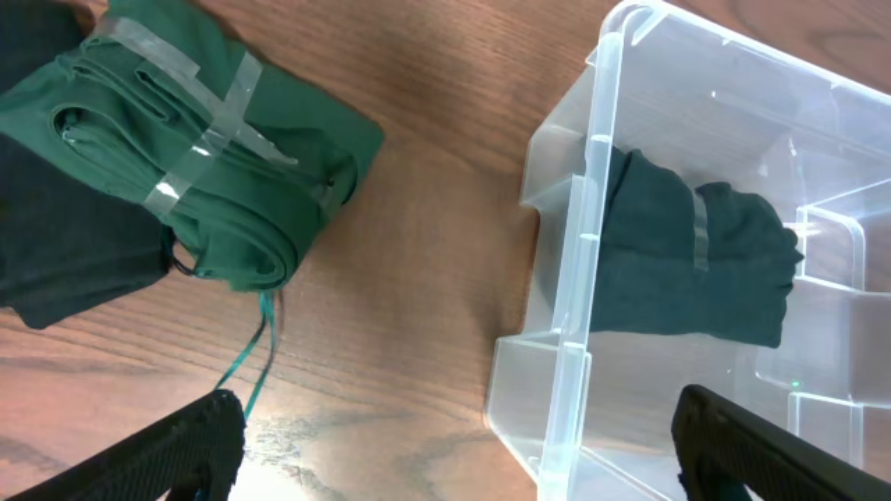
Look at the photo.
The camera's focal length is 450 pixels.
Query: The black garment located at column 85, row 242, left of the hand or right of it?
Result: Left
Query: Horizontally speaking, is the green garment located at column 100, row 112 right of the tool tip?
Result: Nope
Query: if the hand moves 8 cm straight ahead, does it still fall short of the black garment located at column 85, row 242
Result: Yep
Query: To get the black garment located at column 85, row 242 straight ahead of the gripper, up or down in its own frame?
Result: Down
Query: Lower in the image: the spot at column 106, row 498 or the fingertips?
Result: The spot at column 106, row 498
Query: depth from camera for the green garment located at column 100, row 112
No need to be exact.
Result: 21 cm
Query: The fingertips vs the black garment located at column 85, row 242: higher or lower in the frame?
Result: Lower
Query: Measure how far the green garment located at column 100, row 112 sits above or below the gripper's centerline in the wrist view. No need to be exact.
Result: Up by 4 cm
